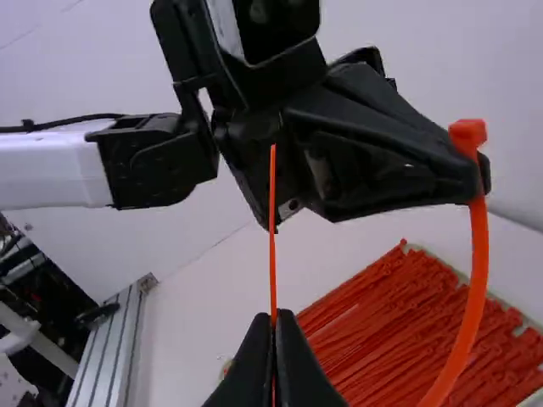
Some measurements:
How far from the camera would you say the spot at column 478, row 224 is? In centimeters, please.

11.6

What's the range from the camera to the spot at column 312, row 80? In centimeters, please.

15.7

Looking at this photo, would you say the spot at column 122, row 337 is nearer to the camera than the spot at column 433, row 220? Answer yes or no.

no

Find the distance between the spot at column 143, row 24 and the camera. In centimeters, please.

68.7

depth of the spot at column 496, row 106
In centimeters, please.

42.8

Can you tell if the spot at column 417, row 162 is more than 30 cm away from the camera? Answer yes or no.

no

